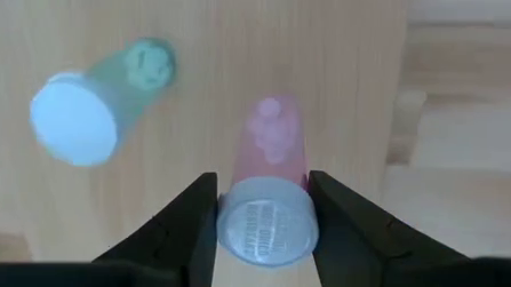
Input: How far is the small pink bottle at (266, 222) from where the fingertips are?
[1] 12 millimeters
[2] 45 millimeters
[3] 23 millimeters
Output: [3] 23 millimeters
